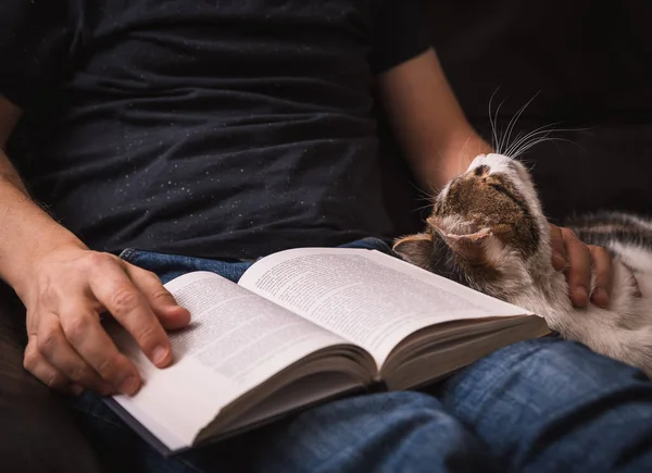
How long is the open book at its longest point? Answer in inches.
=> 10.6 inches
